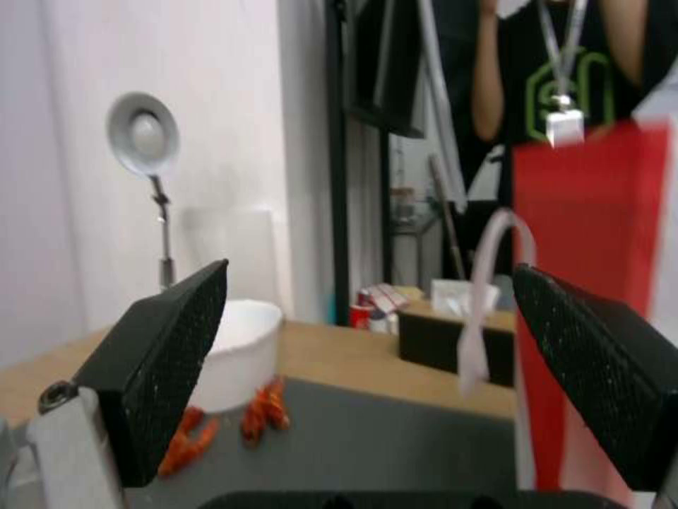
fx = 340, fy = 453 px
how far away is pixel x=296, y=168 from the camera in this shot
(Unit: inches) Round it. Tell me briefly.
Along the camera's viewing axis, pixel x=296, y=168 is 37 in out.
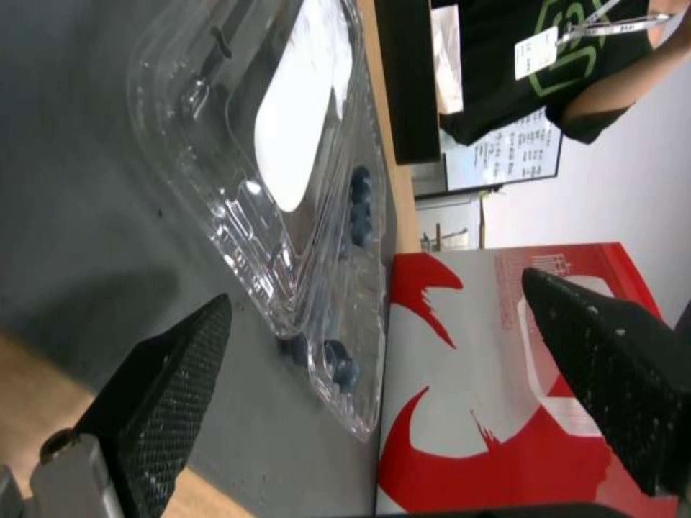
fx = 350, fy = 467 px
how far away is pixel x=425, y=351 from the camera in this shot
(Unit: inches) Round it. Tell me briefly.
Along the camera's viewing axis, pixel x=425, y=351 is 16 in out.
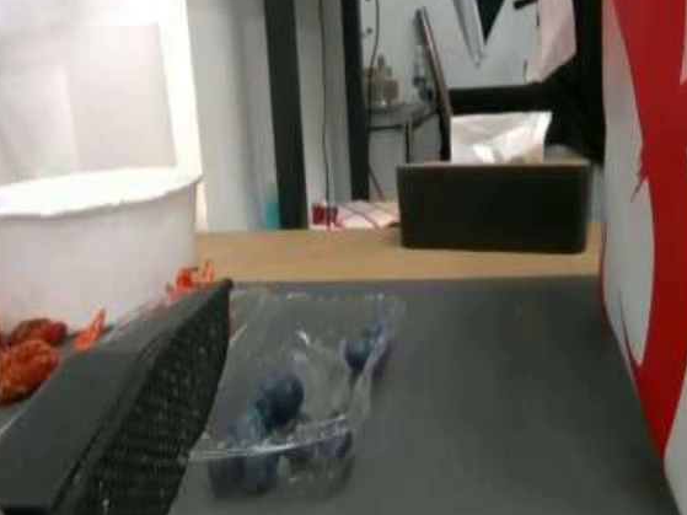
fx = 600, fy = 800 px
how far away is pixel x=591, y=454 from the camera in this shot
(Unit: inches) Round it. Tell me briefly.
Along the camera's viewing axis, pixel x=591, y=454 is 12 in out.
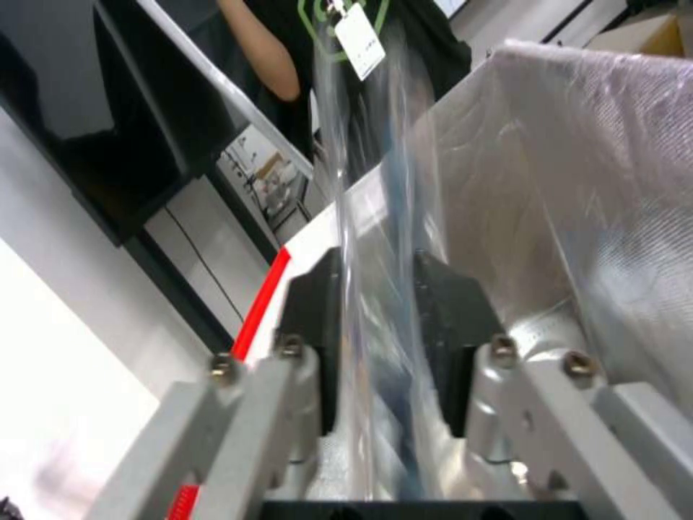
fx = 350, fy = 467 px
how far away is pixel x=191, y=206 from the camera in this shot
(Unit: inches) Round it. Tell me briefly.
Along the camera's viewing axis, pixel x=191, y=206 is 42 in out.
